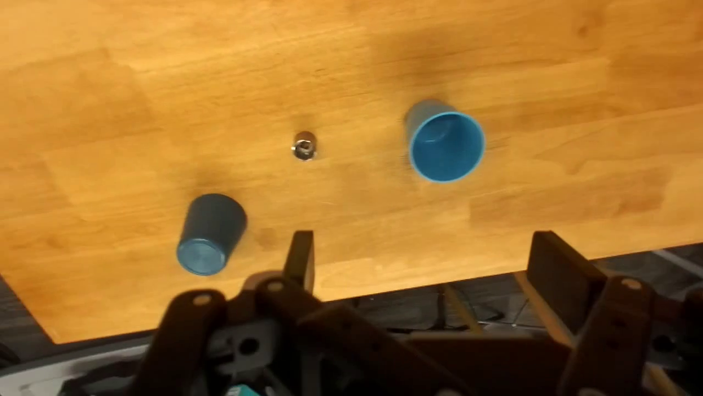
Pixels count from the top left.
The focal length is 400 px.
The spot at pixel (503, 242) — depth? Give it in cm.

About 56.9 cm.

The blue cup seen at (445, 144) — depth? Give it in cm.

About 45.7 cm.

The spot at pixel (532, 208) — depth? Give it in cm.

About 54.2 cm.

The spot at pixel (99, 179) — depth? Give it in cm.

About 49.8 cm.

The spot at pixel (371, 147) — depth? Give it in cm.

About 49.4 cm.

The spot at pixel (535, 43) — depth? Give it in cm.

About 43.6 cm.

